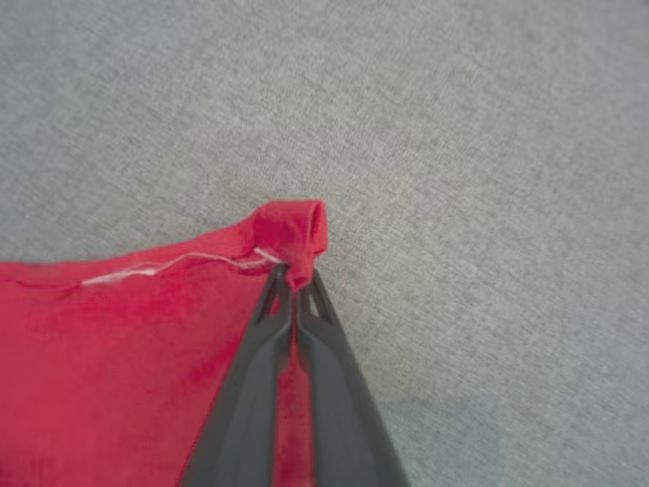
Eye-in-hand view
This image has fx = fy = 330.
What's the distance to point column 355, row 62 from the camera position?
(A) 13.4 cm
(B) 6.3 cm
A
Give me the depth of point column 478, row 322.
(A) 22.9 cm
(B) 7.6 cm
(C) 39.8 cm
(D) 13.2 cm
D
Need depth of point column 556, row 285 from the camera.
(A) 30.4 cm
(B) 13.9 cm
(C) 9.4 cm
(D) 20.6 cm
B
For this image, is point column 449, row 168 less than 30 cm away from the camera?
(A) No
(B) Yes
B
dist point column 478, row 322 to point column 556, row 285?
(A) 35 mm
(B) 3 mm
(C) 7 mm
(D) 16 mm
A
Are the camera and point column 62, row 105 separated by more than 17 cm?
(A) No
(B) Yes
A
